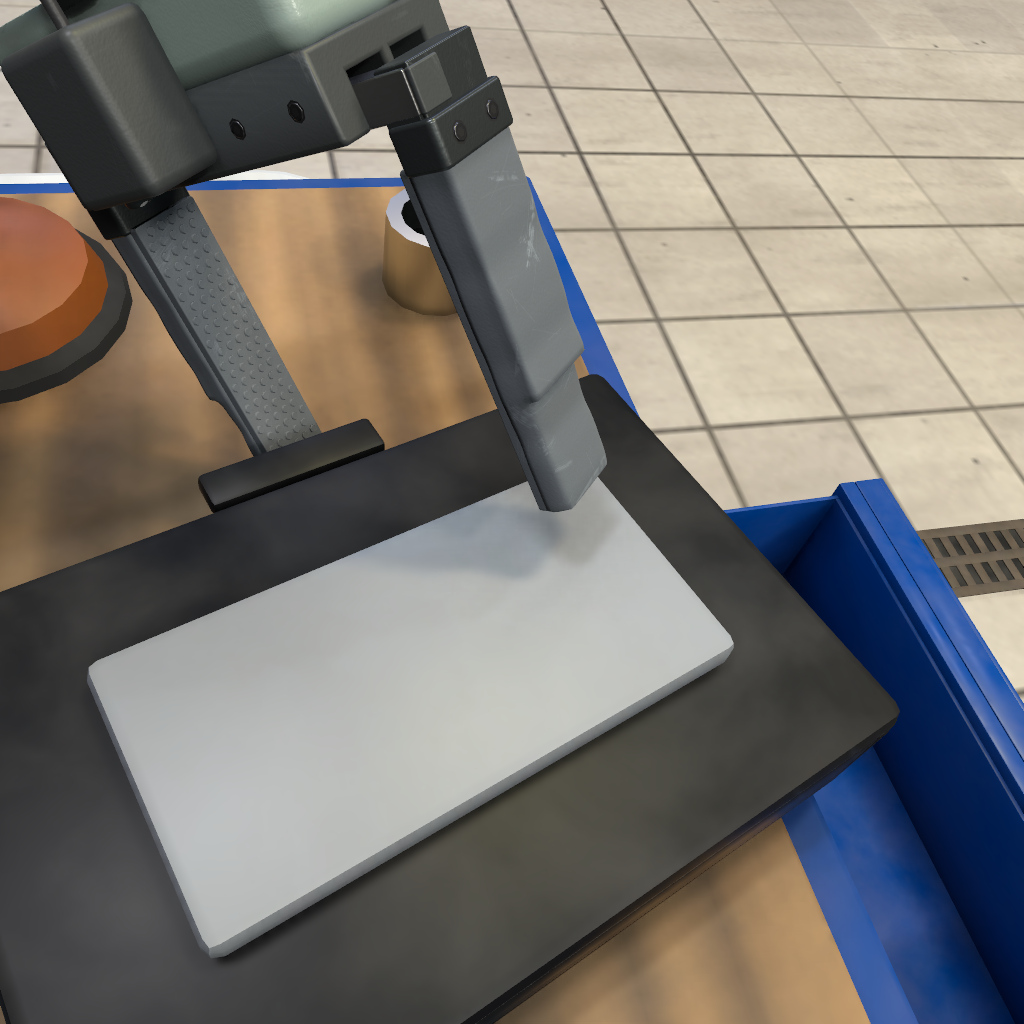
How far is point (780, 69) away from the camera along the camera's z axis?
8.909ft

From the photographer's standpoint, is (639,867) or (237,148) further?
(639,867)

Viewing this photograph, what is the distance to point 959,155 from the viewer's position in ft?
8.420

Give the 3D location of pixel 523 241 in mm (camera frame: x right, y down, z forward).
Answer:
(3, -65, 219)

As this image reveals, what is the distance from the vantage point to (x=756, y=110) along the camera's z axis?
8.336 ft

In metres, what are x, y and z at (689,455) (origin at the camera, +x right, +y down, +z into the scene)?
(0.328, -0.105, 1.700)

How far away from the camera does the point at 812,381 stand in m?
1.882

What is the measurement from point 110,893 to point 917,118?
3.020m

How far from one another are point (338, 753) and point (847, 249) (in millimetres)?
2249

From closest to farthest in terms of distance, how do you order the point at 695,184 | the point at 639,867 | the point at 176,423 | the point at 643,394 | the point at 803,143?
1. the point at 639,867
2. the point at 176,423
3. the point at 643,394
4. the point at 695,184
5. the point at 803,143

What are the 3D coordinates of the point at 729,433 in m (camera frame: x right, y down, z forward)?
(0.415, -0.150, 1.752)

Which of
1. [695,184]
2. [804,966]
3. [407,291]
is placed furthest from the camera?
[695,184]

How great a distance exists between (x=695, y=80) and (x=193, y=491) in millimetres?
2627

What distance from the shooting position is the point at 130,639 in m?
0.249

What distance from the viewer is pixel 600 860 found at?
9.16 inches

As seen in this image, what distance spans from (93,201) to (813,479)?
64.37 inches

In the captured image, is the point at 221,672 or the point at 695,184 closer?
the point at 221,672

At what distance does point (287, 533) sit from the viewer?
0.911 feet

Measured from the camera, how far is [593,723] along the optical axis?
0.243 m

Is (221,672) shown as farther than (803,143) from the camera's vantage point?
No

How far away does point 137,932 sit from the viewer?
207 mm

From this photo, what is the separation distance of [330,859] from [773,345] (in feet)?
6.137

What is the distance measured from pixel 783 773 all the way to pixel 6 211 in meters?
0.372
